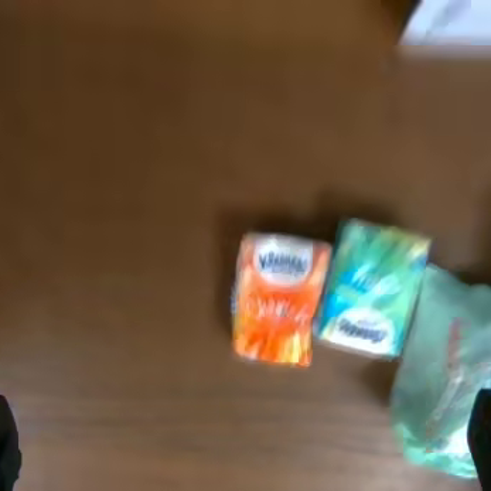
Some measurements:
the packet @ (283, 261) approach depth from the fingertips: 17.2 centimetres
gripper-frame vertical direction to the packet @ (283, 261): down
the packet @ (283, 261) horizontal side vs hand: right
